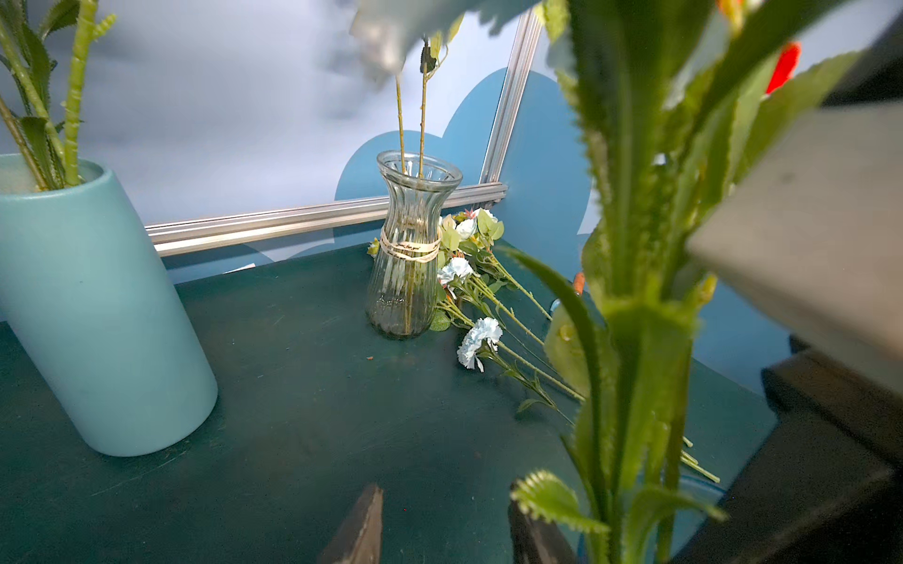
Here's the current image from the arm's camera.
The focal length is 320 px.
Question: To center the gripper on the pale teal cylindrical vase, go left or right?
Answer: left

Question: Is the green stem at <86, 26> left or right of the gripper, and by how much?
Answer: 6.0in to the left

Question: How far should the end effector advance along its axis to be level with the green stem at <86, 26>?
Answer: 4.2in

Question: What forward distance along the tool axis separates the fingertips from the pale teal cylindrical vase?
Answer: 4.3in

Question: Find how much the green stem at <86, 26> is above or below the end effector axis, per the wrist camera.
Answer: 5.0in up

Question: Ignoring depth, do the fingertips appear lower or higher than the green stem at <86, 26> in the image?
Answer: lower

